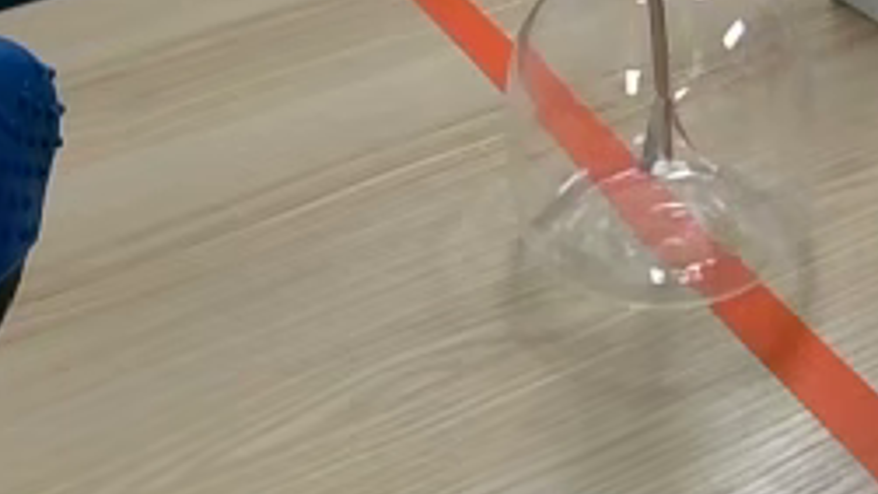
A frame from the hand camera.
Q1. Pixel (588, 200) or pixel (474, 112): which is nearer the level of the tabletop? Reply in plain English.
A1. Pixel (474, 112) is lower.

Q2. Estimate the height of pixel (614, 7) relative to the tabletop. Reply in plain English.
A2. Its height is 92 mm.

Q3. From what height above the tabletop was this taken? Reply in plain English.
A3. The camera is at 285 mm.

